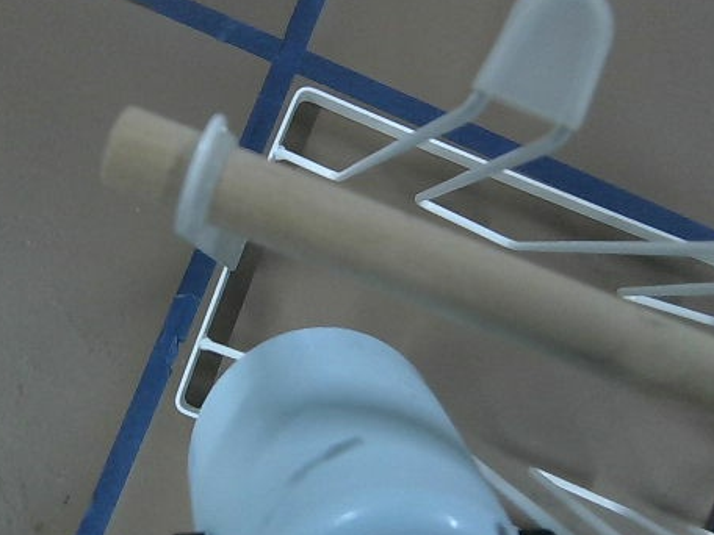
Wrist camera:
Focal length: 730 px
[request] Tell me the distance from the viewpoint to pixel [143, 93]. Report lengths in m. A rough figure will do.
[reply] 0.28 meters
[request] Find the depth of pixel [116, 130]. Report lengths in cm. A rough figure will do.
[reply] 11 centimeters
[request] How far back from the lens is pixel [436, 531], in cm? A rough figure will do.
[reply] 12 centimeters
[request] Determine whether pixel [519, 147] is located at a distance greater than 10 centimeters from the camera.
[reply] yes
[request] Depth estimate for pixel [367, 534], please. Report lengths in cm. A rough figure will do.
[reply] 12 centimeters
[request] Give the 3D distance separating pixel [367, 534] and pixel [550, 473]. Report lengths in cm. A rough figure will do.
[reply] 20 centimeters
